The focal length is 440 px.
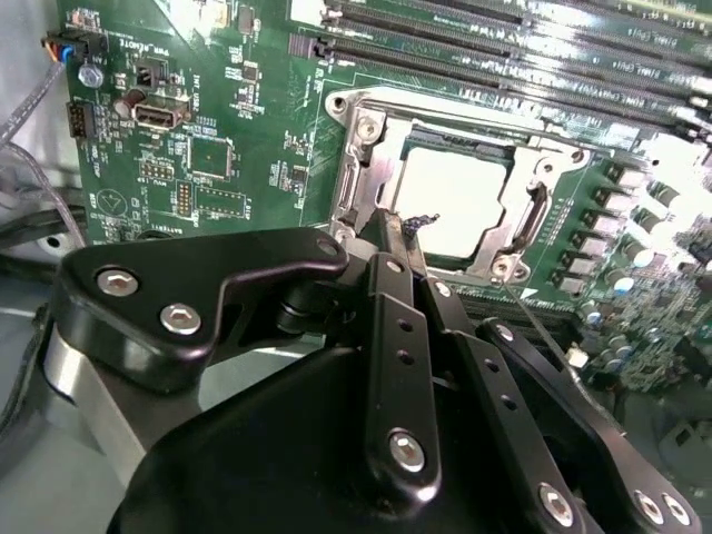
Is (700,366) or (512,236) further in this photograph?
(700,366)

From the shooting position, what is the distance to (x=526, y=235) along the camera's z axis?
0.18 m

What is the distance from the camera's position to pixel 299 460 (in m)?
0.06

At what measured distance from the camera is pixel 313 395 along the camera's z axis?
0.07 metres

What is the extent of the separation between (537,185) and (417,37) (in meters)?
0.07

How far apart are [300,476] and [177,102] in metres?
0.14

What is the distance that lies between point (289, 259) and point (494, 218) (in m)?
0.11

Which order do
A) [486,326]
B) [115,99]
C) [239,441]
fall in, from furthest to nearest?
[115,99], [486,326], [239,441]

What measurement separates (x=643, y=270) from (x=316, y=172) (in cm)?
15.4

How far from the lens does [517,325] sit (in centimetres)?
21.5

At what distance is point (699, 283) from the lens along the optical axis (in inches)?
7.90

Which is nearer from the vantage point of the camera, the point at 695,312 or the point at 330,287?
the point at 330,287

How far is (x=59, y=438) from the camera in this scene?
0.527 feet

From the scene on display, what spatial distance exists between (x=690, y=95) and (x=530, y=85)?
0.06 meters

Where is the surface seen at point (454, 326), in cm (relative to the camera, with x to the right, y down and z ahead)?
(2.5, 1.5, 10.9)

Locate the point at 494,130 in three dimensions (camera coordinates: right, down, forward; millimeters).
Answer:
(52, -50, 163)

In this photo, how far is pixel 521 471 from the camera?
0.224ft

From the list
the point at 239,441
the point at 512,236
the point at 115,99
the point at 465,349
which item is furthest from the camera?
the point at 512,236

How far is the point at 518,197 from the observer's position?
0.17 m

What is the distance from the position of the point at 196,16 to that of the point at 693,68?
6.69 inches

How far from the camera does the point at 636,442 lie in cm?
21.6

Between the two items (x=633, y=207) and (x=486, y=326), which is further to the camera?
(x=633, y=207)

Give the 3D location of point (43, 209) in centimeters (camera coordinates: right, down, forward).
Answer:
(-14.3, -2.5, 20.1)
